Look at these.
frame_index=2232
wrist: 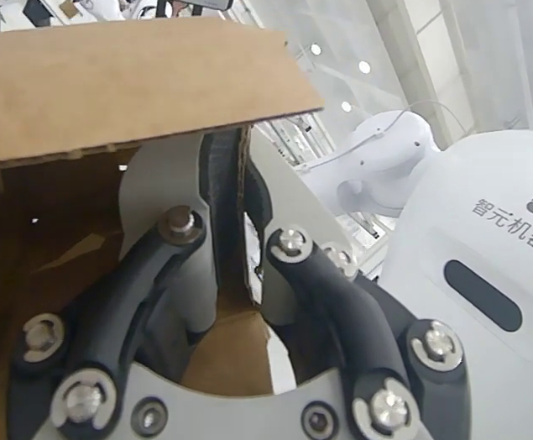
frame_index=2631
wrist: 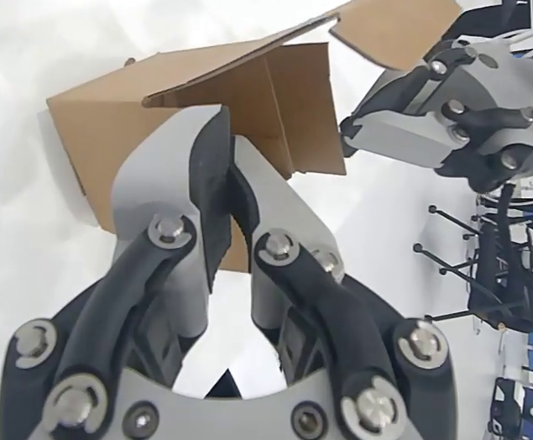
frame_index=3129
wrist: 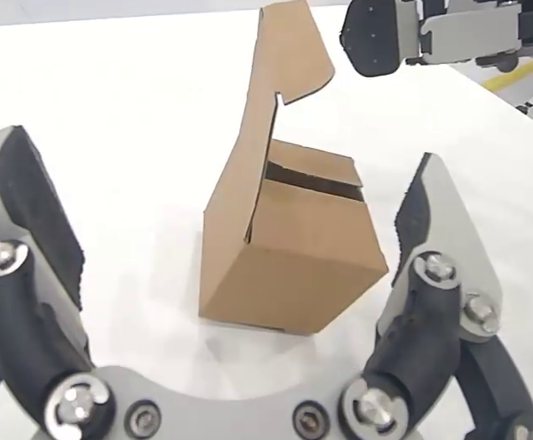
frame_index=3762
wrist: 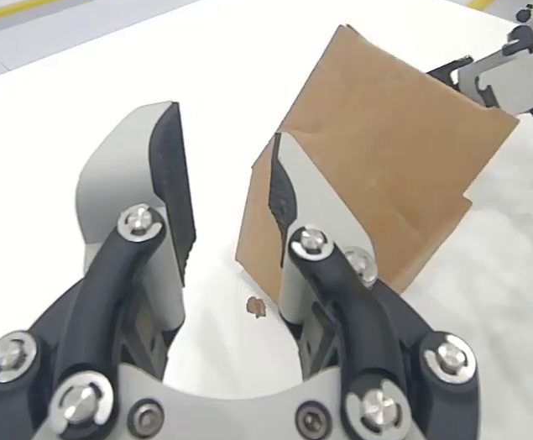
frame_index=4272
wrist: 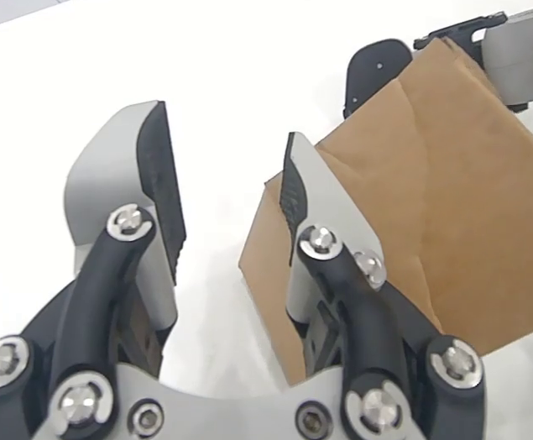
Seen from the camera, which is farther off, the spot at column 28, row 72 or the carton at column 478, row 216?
The spot at column 28, row 72
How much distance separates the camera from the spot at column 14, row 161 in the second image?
Around 18.7 centimeters
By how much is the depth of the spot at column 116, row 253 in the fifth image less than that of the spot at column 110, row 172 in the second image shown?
10.7 centimeters
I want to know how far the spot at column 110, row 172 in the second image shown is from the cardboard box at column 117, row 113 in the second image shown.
Around 3.6 centimeters
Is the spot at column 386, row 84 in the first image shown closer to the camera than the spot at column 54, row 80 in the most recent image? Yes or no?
No
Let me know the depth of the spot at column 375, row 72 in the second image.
Around 55.1 centimeters
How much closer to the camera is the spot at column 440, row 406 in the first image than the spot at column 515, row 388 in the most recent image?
15.7 centimeters
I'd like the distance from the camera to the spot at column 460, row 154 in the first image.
Around 41.8 centimeters
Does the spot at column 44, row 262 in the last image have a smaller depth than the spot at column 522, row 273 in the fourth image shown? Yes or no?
Yes
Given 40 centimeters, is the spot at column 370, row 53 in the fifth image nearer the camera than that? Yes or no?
Yes
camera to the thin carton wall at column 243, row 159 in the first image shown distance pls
Around 11.0 centimeters
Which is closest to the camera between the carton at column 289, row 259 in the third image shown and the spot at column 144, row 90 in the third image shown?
The carton at column 289, row 259 in the third image shown
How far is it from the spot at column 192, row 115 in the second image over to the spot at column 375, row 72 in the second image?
Around 50.7 centimeters
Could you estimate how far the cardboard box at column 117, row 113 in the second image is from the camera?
Around 16.3 centimeters
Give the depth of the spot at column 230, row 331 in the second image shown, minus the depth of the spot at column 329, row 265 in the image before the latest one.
26.1 centimeters
